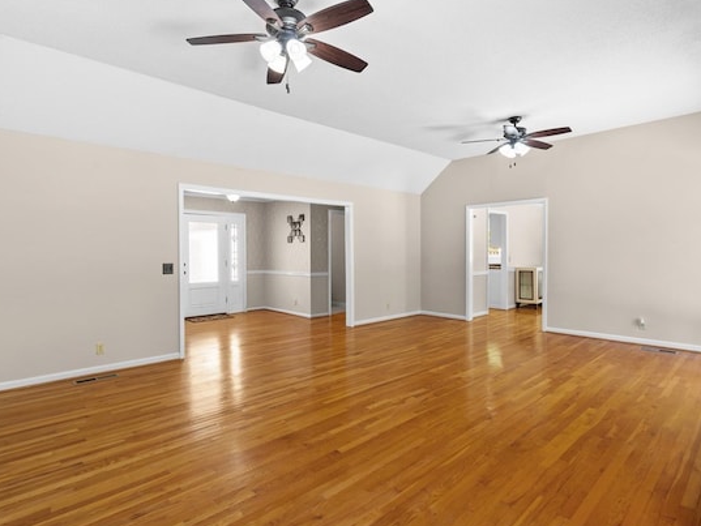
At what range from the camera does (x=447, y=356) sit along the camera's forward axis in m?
5.06

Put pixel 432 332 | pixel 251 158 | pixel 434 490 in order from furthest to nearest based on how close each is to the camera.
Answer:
pixel 432 332 → pixel 251 158 → pixel 434 490

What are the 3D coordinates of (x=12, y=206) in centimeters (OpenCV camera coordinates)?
(-329, -55, 386)

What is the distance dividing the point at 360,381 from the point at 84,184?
3.62 metres

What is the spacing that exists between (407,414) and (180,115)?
388cm

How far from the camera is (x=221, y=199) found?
28.0 ft

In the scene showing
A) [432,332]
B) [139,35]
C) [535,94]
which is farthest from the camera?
[432,332]

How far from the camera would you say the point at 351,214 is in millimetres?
7082

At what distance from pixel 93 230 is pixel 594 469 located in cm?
496

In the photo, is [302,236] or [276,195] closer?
[276,195]

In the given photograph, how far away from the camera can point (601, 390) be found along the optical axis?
12.5 feet

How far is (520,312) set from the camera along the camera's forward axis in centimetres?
854

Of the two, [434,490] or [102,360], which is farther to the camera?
[102,360]

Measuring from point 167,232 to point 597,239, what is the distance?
19.7ft

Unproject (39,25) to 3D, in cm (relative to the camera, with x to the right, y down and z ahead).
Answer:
(-232, -178, 295)

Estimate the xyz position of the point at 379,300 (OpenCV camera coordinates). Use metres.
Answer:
(0.55, 0.72, 7.61)

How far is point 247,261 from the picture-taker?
9051mm

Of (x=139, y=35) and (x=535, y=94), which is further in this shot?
(x=535, y=94)

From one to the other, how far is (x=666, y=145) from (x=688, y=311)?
2216 mm

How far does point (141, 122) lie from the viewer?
4306mm

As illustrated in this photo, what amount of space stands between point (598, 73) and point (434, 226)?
441cm

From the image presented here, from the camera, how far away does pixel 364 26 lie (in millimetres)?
3010

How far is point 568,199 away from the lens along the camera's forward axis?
6.20m
